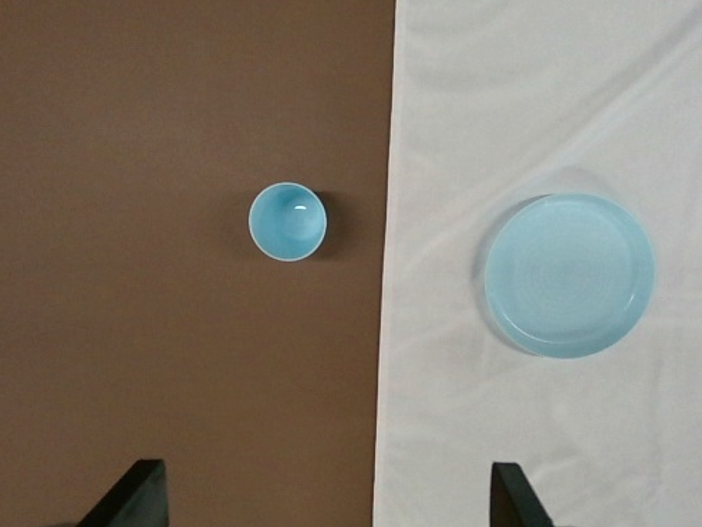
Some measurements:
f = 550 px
- Determine the distance from pixel (181,47) to pixel (559,497). (in mm) Roughly is fine.
- 674 mm
- Determine the distance from pixel (574,37) to pixel (587,429). (in mm) Roughly is fine.
- 437 mm
- Determine the distance from pixel (473,277) to pixel (297,88). (in mm) Roughly is fine.
- 283 mm
- What depth would a depth sensor at the camera report for pixel (166,513) (mm)? Roughly is fine.
- 152 mm
- Estimate depth: pixel (181,47). (in mm) Roughly is fine.
- 603 mm
- For this image, determine the depth of pixel (297,88). (in mm) Roughly is fine.
- 602 mm
- Tell me the distance between the camera and pixel (574,37). (in mm) Roughly is fine.
- 578 mm
